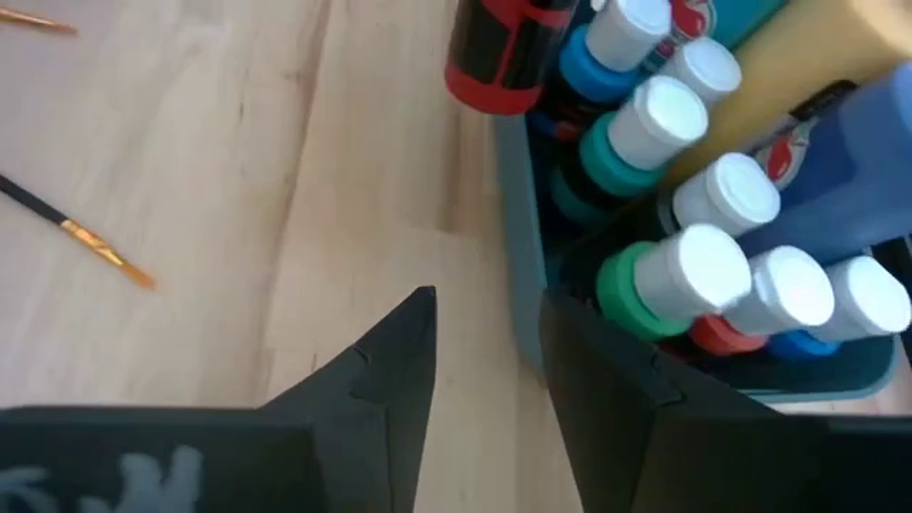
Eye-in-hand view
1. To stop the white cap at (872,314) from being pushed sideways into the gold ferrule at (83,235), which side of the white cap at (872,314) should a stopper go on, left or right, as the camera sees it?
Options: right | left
left
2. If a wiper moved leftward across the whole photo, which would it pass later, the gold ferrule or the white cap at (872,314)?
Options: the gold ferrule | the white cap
the gold ferrule
